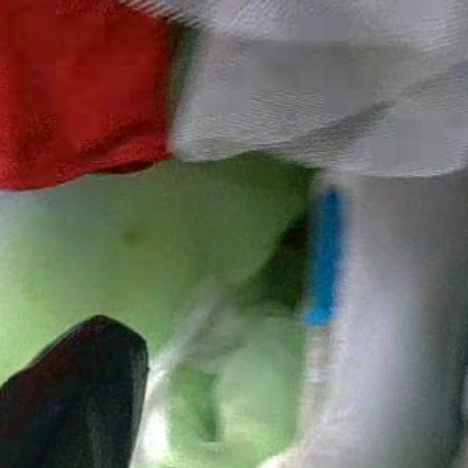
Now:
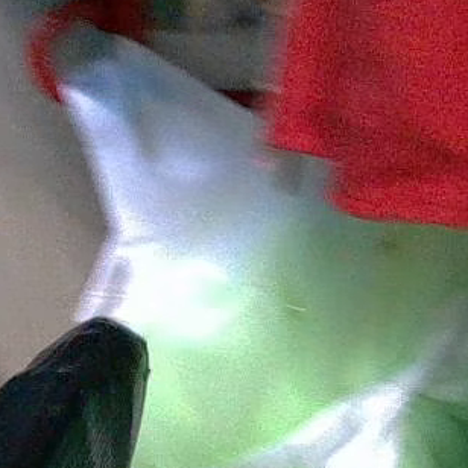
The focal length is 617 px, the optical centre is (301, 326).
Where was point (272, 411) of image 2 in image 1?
hidden
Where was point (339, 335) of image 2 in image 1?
hidden
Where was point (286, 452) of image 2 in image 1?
hidden
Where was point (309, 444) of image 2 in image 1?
hidden
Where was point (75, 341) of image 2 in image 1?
on the gripper
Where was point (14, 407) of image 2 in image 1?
on the gripper
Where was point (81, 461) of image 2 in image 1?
on the gripper
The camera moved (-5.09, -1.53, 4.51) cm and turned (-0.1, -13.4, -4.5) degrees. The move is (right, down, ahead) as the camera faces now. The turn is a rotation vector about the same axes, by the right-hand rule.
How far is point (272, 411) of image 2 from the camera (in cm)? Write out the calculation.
In image 1: hidden, so can't triangulate
Depth: about 31.2 cm
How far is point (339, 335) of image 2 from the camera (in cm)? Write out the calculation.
In image 1: hidden, so can't triangulate
Depth: about 30.9 cm
